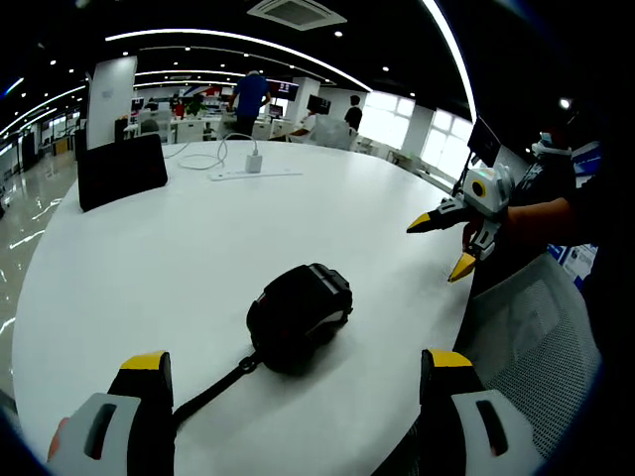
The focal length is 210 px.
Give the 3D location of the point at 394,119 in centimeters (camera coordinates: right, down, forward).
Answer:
(252.9, -374.4, 478.8)

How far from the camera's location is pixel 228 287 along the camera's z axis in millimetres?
230

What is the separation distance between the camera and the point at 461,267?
0.763 feet

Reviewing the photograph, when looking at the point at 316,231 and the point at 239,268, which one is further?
the point at 316,231

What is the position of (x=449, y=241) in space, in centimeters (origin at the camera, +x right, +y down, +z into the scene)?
(43.3, -2.9, 52.7)

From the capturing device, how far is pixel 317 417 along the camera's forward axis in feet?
0.45

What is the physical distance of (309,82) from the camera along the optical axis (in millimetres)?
5035

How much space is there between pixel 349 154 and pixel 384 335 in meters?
1.47

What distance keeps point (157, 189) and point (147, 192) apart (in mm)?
26

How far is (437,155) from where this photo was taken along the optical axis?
4305mm

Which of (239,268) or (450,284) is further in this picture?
(450,284)

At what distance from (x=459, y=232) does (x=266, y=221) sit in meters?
0.71

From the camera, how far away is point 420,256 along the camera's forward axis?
1.307 ft

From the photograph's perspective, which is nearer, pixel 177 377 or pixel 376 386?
pixel 177 377

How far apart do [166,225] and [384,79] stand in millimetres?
6410

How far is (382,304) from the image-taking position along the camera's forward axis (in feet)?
0.86

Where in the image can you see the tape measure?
(301, 315)

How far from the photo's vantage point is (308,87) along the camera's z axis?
16.813 feet
